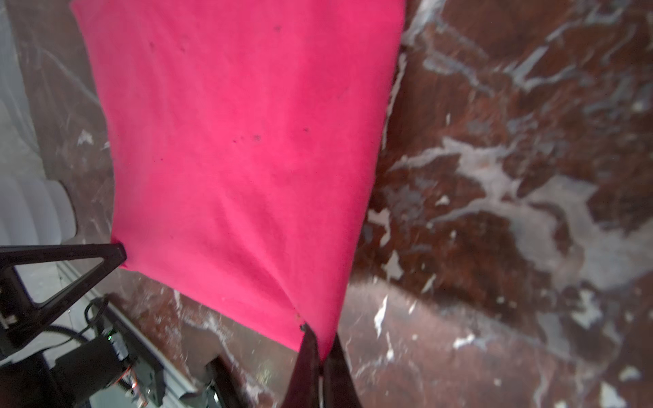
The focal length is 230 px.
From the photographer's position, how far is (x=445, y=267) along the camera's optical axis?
0.101m

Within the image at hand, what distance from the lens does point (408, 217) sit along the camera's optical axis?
10.4 centimetres

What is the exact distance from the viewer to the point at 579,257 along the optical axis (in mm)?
78

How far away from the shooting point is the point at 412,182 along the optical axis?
0.101 meters

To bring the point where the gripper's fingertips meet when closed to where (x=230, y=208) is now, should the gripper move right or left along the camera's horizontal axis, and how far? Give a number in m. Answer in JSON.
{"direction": "left", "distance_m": 0.051}

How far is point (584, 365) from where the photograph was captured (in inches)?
3.28

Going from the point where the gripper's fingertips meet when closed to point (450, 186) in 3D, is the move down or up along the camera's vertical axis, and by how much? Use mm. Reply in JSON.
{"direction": "up", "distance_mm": 58}

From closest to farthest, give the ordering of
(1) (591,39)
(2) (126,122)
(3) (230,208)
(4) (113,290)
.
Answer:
(1) (591,39) → (3) (230,208) → (2) (126,122) → (4) (113,290)

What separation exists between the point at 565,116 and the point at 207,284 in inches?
7.95

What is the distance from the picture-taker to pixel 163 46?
14.7 centimetres

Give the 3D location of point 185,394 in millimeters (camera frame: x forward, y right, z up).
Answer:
(236, -137, -183)

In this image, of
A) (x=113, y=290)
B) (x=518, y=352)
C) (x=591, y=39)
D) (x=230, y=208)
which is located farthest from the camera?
(x=113, y=290)

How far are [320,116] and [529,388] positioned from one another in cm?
13.9

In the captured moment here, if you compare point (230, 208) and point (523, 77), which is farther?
point (230, 208)

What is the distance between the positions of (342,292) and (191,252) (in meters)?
0.122

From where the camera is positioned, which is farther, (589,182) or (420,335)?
(420,335)

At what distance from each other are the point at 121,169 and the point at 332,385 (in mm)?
235

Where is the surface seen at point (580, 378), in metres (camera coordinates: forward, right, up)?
(0.085, 0.097, -0.060)

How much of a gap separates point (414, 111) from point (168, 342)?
1.112ft

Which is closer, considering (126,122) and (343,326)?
(343,326)

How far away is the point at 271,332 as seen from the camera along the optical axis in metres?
0.144

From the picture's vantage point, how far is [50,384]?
0.882ft

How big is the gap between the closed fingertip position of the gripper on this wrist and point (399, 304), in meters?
0.047

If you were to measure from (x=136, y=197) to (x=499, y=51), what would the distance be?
0.244 m

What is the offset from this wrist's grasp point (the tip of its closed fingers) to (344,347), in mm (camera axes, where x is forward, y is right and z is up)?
(44, 17, -30)

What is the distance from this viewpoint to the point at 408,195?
0.336ft

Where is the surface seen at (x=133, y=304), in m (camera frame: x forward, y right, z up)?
(0.308, -0.248, -0.124)
